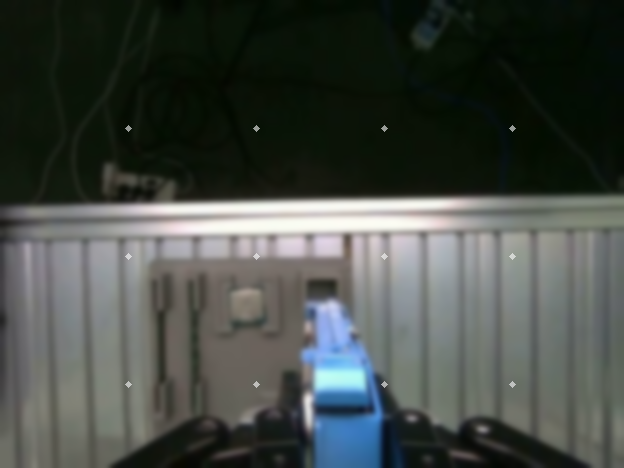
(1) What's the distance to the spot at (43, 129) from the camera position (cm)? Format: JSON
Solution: {"result_cm": 125}
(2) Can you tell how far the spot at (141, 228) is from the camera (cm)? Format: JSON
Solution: {"result_cm": 41}
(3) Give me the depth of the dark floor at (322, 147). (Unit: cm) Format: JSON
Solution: {"result_cm": 124}
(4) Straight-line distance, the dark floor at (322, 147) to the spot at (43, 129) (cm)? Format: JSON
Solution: {"result_cm": 92}
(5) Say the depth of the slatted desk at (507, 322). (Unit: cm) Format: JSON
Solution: {"result_cm": 41}
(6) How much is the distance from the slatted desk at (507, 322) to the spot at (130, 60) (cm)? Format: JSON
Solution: {"result_cm": 134}
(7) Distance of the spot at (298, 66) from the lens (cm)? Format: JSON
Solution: {"result_cm": 123}
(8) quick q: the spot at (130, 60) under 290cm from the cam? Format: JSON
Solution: {"result": true}
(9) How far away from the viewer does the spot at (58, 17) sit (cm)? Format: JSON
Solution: {"result_cm": 125}
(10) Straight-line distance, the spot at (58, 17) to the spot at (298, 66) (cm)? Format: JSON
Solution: {"result_cm": 81}
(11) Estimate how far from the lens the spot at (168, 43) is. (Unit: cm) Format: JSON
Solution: {"result_cm": 124}
